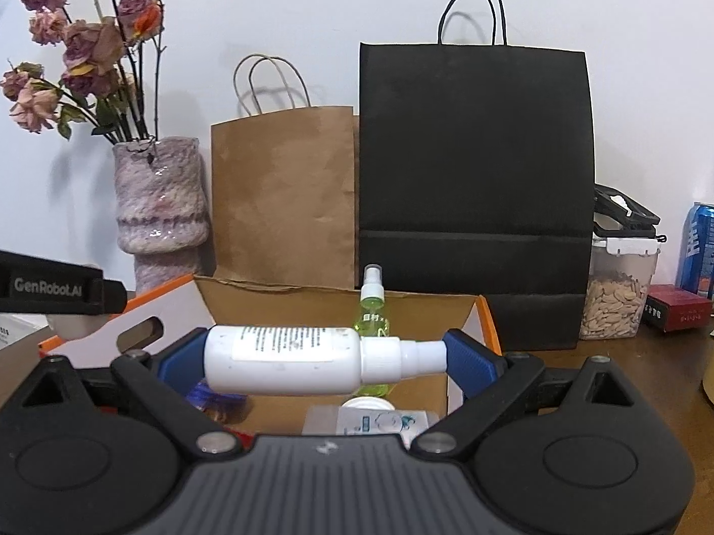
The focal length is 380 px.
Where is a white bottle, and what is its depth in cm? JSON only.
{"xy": [303, 360], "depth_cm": 12.3}
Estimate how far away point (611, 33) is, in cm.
35.6
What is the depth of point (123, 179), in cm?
42.9
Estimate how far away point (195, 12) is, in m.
0.492
